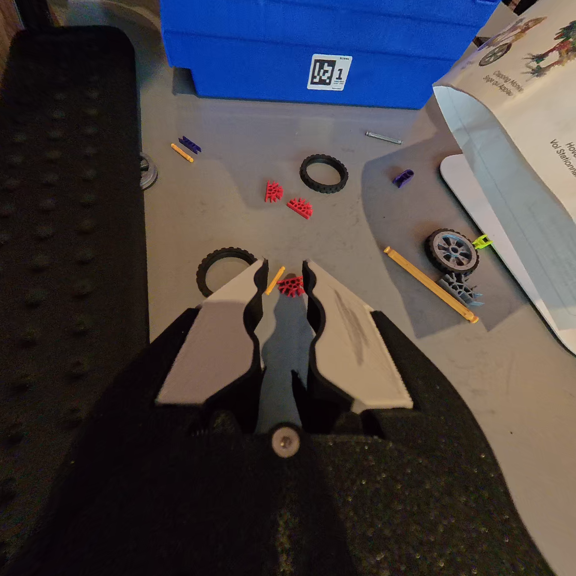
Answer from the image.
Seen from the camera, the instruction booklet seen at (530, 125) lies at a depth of 10.3 cm.
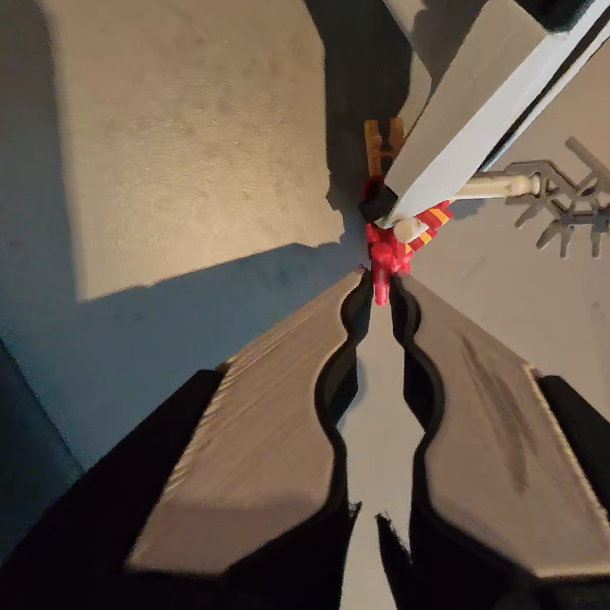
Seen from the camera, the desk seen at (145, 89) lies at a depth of 14.0 cm.
